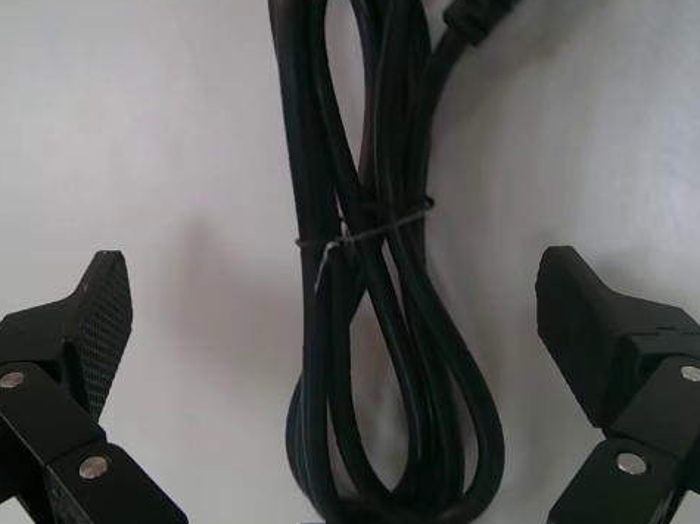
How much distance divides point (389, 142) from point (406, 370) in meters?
0.067

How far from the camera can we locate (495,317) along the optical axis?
202mm

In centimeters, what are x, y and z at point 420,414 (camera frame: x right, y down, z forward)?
(2.0, 4.5, 19.5)

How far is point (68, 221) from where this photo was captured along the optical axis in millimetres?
230

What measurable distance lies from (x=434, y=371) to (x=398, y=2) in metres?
0.106

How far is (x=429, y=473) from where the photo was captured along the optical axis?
0.648 ft

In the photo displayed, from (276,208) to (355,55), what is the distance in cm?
5.7

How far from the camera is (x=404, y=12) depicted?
0.174 m

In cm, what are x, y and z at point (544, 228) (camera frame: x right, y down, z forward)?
(5.7, -1.0, 19.5)

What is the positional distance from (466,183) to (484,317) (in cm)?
4.2

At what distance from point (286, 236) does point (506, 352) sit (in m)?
0.079

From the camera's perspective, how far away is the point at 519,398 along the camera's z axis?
205mm

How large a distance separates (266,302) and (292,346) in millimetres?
18

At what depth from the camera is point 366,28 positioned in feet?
0.596

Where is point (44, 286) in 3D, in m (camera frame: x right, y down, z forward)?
(-0.116, 0.009, 0.235)

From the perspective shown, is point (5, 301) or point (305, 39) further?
point (5, 301)

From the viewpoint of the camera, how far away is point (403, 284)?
0.186 metres

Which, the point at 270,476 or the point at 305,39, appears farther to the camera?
the point at 270,476

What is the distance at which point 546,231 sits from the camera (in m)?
0.195

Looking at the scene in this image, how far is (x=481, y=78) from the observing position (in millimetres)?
191
